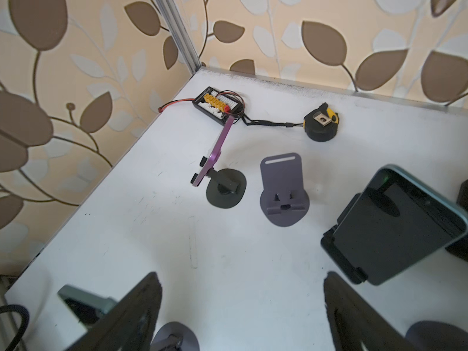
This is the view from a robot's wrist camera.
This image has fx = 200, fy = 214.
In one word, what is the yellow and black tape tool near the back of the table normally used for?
Measuring

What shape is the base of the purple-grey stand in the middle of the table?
Round, like a disc

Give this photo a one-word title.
Tabletop

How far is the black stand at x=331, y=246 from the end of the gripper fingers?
0.246 meters

